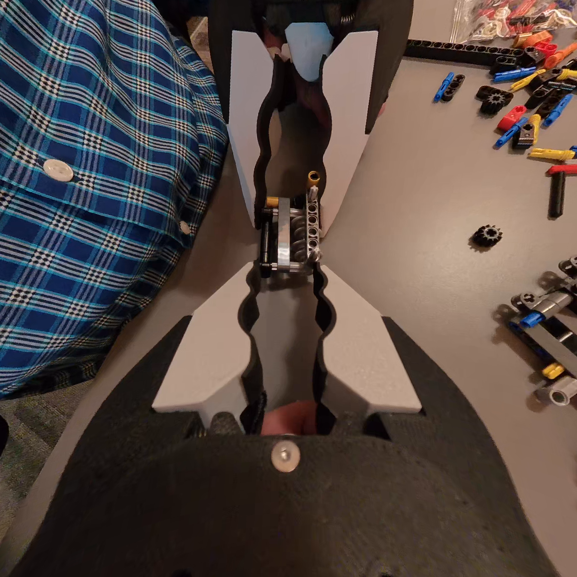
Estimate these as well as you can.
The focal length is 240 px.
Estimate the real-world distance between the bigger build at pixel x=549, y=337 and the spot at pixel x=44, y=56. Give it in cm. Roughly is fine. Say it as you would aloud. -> twenty-eight centimetres
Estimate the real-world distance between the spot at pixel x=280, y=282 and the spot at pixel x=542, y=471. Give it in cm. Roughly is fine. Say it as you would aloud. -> sixteen centimetres
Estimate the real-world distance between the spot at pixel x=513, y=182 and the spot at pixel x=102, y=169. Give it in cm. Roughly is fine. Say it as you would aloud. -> twenty-five centimetres
